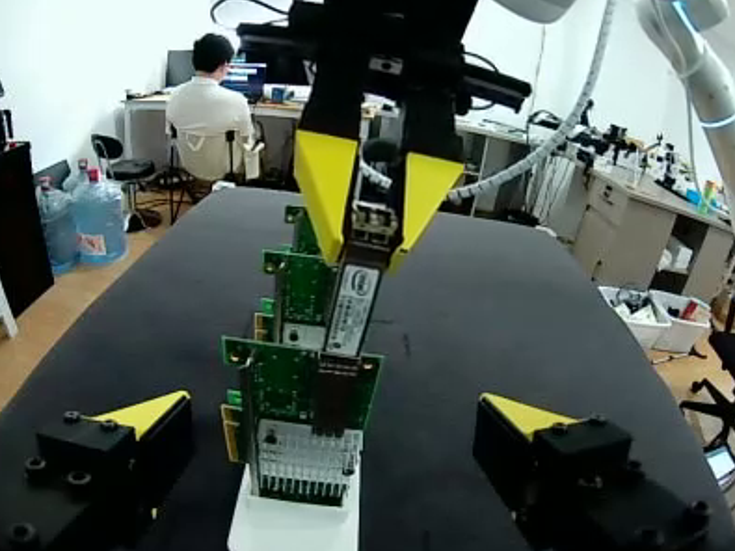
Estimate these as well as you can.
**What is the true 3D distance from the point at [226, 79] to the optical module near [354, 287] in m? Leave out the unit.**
2.61

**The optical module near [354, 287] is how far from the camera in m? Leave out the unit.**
0.14

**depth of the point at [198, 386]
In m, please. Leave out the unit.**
0.30

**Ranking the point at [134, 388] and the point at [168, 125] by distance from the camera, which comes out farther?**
point at [168, 125]

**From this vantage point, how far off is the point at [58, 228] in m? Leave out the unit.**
1.46

